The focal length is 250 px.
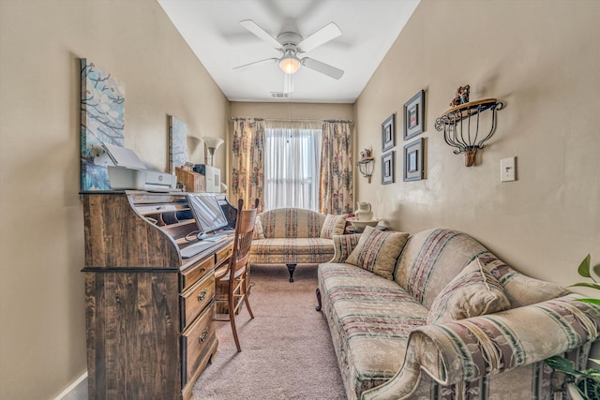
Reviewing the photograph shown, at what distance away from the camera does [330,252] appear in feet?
11.3

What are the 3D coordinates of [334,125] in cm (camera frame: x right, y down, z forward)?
(61, -133, 443)

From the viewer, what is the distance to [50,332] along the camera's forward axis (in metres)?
1.20

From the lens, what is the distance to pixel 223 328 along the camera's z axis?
7.24 ft

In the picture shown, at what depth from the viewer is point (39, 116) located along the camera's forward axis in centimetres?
115

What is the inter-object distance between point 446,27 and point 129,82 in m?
2.33

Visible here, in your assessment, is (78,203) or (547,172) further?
(78,203)

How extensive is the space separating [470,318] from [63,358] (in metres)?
1.89

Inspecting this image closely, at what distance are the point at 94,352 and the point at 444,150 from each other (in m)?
2.50

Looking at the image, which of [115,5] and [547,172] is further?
[115,5]

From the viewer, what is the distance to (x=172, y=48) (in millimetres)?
2410

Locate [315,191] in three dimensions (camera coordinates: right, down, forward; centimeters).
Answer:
(28, -15, 447)

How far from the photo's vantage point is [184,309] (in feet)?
4.22

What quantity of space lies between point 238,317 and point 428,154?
228cm

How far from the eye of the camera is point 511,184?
4.16 ft

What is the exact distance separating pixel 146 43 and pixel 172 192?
4.20 feet

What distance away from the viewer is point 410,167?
2.38 metres

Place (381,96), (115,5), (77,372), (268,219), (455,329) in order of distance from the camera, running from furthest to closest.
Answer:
(268,219) > (381,96) > (115,5) > (77,372) > (455,329)

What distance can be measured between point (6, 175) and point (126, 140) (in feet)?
2.61

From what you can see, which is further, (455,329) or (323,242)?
(323,242)

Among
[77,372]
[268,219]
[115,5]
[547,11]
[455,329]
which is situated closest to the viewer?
[455,329]

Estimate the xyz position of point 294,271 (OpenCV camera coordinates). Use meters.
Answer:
(-0.08, 1.08, 3.76)

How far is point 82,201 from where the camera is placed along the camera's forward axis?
4.55 feet
